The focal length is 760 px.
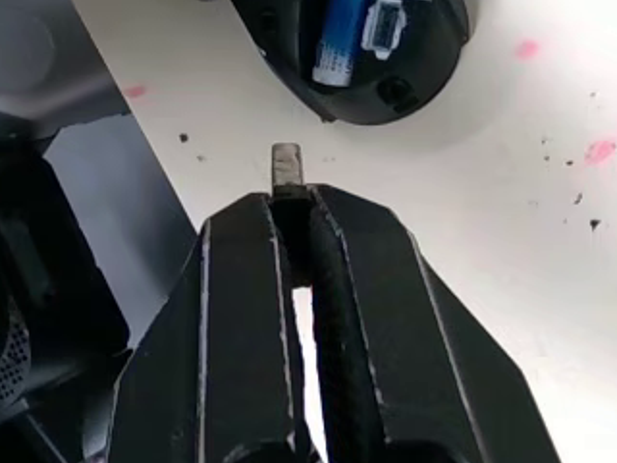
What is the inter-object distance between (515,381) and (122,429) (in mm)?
34

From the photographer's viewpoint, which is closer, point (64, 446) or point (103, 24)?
point (103, 24)

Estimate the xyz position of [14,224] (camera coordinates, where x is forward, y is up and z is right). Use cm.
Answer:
(38.2, 0.3, -15.5)

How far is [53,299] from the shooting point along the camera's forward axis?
386 millimetres

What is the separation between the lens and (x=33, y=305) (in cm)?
37.6

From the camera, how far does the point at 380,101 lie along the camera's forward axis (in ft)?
0.73

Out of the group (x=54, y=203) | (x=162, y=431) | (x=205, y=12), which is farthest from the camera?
(x=54, y=203)

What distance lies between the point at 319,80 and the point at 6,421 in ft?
0.93

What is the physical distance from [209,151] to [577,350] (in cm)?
12.9

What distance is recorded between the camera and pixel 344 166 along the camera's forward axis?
24.2 centimetres

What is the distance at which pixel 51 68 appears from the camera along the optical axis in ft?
1.40

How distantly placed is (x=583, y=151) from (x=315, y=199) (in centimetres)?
15.1

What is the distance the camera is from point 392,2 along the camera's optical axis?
0.680ft

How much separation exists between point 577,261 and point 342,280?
0.544 ft

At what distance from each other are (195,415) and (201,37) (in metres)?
0.21

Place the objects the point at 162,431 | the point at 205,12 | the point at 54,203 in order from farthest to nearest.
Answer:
the point at 54,203 → the point at 205,12 → the point at 162,431

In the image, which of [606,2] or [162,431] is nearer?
[162,431]

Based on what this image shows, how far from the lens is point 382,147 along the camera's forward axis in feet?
0.78

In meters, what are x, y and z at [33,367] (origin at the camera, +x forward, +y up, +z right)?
(0.375, -0.069, -0.139)

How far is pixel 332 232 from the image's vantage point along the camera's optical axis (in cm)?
8.2

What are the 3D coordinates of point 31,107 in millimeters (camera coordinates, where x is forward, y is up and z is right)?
(415, 71, -160)

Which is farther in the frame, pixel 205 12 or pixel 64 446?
pixel 64 446

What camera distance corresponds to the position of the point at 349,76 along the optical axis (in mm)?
217
